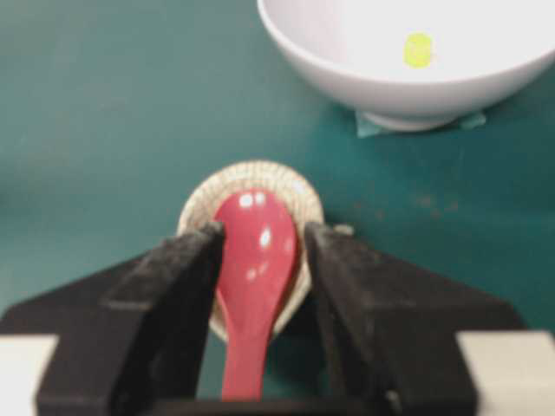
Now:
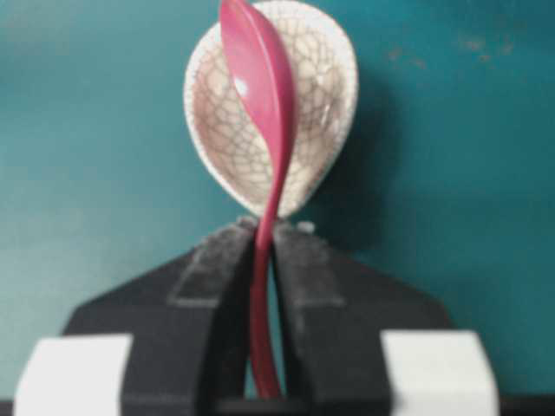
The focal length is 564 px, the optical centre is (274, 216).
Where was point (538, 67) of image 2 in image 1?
[478, 224]
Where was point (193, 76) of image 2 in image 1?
[186, 220]
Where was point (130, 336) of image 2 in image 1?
on the gripper
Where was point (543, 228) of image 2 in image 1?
hidden
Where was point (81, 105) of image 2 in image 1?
[85, 234]
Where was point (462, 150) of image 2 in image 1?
hidden
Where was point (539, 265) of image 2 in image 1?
hidden
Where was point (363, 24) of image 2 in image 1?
[334, 179]
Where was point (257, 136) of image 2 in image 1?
hidden
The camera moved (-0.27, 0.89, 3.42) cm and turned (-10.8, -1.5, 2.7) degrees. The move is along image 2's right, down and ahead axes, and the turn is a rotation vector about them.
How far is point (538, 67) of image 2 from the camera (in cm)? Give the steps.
Same point in image 1: (478, 224)
Lens distortion: small
With the camera's turn undone = (478, 224) rotated by (10.8, 1.5, -2.7) degrees = (496, 106)
Parallax in x = 496 − 538 = -42 px
Pixels from centre = 496 − 274 = 222 px
Depth = (focal length × move right − pixels from centre × move ahead) / parallax = (564 × (-0.27) − 222 × 3.42) / (-42) = (-152.28 − 759.24) / (-42) = -911.52 / (-42) = 21.7 cm
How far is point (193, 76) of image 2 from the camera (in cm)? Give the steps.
Same point in image 1: (186, 220)
Lens distortion: small
With the camera's turn undone = (186, 220) rotated by (10.8, 1.5, -2.7) degrees = (198, 117)
Parallax in y = 117 − 76 = 41 px
Pixels from centre = 117 − 216 = -99 px
Depth = (focal length × move down − pixels from centre × move ahead) / parallax = (564 × 0.89 − (-99) × 3.42) / 41 = (501.96 − (-338.58)) / 41 = 840.54 / 41 = 20.5 cm
